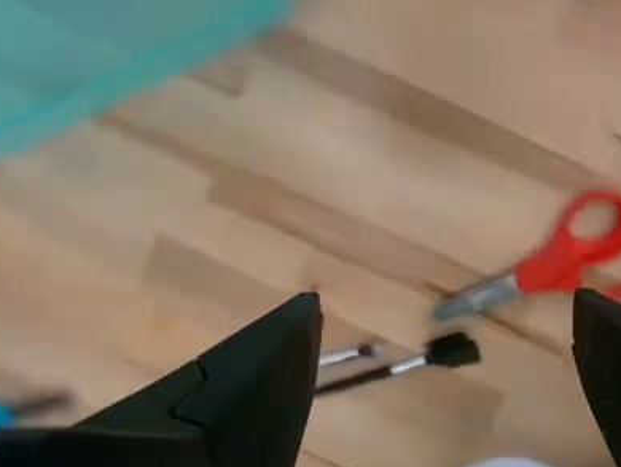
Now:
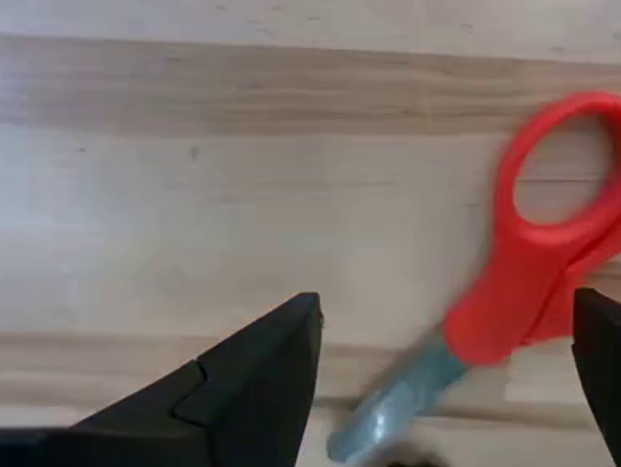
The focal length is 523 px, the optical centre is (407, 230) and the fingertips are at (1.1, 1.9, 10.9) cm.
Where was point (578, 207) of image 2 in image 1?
[596, 236]
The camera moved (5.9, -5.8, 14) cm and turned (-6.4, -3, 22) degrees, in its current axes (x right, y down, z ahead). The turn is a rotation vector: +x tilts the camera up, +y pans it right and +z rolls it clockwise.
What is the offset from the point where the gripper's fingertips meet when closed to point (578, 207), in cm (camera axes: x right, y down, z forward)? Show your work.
Same point in image 1: (596, 236)
Lens distortion: small
With the camera's turn undone = (596, 236) rotated by (6.4, 3, -22) degrees = (606, 99)
Disparity in y = 99 - 207 = -108 px
Pixels from centre = 99 - 230 = -131 px
Depth = (focal length * move down - pixels from centre * move ahead) / disparity = (523 * (-5.8) - (-131) * 14) / (-108) = (-3033.4 - (-1834)) / (-108) = -1199.4 / (-108) = 11.1 cm
Right of the camera = (x - centre x) * depth / focal length = (578 - 407) * 11.1 / 523 = 3.6 cm
Down from the camera = (y - centre y) * depth / focal length = (207 - 230) * 11.1 / 523 = -0.5 cm
From the fingertips = (right, down, depth) - fingertips = (3.6, -0.5, 11.1) - (1.1, 1.9, 10.9) = (2.5, -2.4, 0.2) cm
Between the fingers? no
